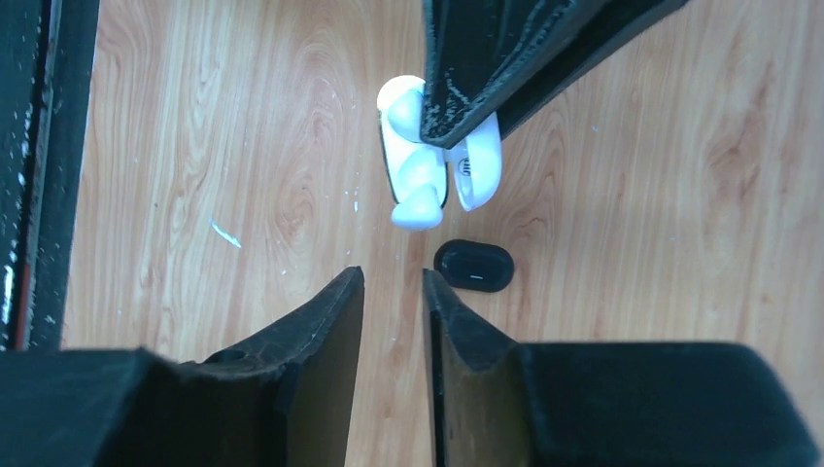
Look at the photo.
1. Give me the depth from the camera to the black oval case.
Somewhere near 335 millimetres.
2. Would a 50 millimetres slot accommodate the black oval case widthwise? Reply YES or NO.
YES
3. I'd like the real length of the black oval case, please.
It measures roughly 66 millimetres.
